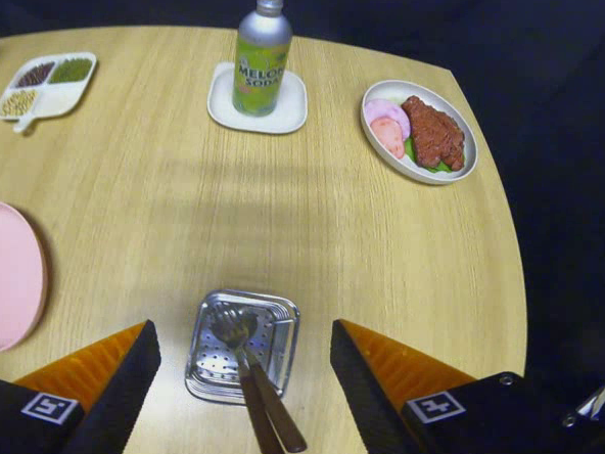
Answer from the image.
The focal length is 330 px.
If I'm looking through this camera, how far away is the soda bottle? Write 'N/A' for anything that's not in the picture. Roughly 11.9 in
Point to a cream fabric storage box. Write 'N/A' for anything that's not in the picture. N/A
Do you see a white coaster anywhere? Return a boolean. True
